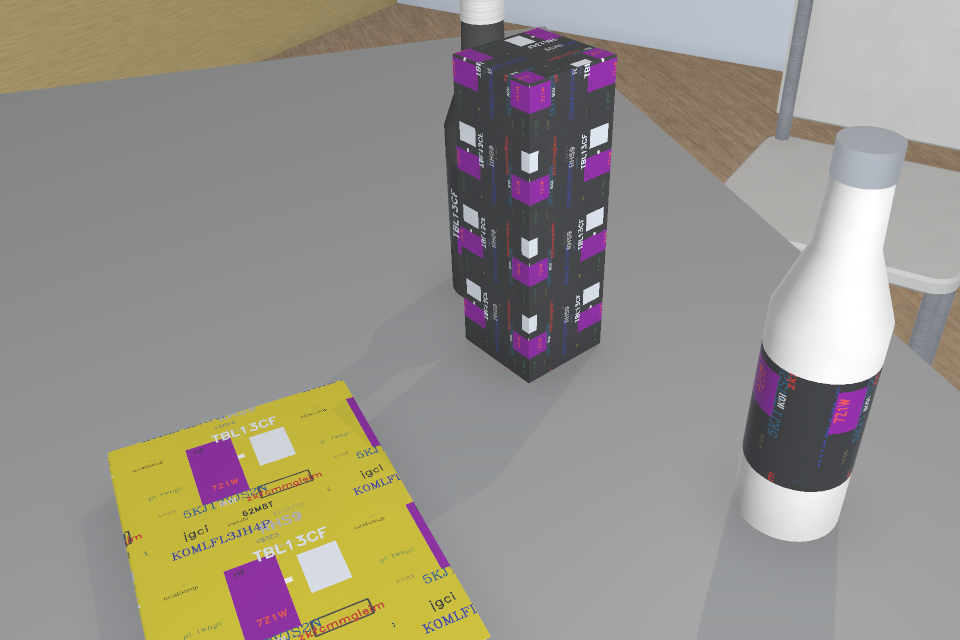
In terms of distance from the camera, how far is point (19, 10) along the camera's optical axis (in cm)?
278.9

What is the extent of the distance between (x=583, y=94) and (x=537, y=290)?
12.9 centimetres

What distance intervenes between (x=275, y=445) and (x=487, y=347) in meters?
0.181

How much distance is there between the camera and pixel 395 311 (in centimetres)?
71.0

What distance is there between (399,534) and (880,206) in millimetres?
287

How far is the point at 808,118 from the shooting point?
5.938 feet

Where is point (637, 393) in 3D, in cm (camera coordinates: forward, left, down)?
(62.2, -10.8, 5.0)

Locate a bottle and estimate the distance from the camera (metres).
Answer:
[823, 349], 0.437 metres

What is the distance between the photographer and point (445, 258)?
772 millimetres

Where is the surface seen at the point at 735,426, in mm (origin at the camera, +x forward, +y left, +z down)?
(592, -167, 69)

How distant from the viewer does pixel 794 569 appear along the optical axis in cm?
49.8

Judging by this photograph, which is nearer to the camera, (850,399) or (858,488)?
(850,399)

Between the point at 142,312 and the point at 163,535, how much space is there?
28.0 cm

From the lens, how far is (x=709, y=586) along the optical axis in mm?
490

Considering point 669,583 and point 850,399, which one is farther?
point 669,583

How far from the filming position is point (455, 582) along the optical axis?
457 mm

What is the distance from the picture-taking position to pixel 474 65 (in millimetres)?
540

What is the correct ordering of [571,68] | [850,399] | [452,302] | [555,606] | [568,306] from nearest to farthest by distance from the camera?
[850,399]
[555,606]
[571,68]
[568,306]
[452,302]
